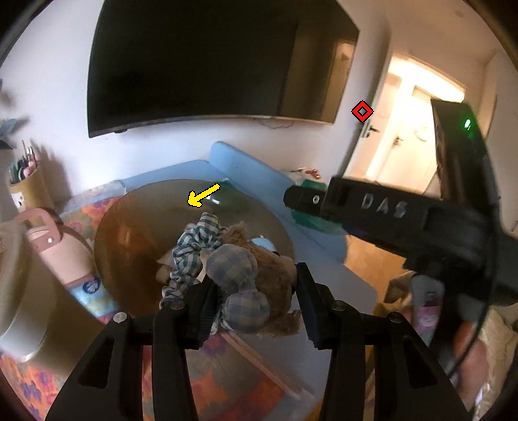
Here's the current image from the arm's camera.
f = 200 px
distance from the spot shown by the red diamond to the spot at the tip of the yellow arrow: 1529 mm
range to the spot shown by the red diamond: 1239 mm
